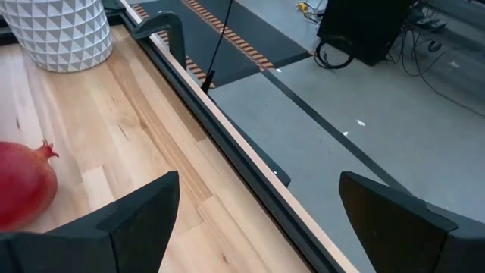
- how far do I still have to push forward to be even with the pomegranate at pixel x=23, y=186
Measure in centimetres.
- 8.5cm
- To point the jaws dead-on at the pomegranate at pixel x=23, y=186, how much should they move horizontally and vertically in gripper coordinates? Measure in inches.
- left by 7.8in / down by 2.2in
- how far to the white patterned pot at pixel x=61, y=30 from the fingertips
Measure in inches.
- 15.6in
